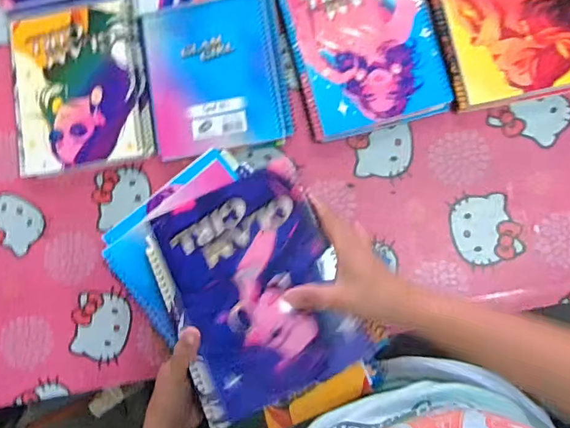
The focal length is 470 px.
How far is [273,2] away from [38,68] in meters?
0.301

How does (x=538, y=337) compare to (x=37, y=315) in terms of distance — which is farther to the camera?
(x=37, y=315)

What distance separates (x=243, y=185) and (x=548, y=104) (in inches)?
14.41

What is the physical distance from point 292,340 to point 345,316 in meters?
0.052

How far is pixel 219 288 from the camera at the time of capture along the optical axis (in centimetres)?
43.2

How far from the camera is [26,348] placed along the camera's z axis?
572 millimetres

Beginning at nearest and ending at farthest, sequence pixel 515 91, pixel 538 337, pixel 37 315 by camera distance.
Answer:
pixel 538 337 → pixel 515 91 → pixel 37 315

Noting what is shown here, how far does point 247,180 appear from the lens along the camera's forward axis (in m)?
0.445

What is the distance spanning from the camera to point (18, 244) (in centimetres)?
58.4

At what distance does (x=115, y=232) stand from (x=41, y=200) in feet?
0.594

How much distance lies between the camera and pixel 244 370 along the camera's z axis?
0.421m

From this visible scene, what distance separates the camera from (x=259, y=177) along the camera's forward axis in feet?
1.458

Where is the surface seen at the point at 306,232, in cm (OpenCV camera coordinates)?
(2.0, 1.8, 43.5)

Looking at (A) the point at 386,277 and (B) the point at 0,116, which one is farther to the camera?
(B) the point at 0,116

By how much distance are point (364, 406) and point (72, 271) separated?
0.388m

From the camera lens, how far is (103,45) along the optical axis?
57.4cm

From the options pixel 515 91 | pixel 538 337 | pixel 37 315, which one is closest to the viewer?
pixel 538 337

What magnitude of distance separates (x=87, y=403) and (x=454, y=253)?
2.546ft

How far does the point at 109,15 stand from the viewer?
0.575 m

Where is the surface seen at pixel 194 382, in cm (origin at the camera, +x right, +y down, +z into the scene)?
(-8.3, 15.3, 42.8)

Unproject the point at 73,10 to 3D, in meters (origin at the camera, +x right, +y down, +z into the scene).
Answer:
(-0.263, -0.252, 0.580)

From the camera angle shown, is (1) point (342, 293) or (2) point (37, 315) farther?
(2) point (37, 315)

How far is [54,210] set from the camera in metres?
0.588
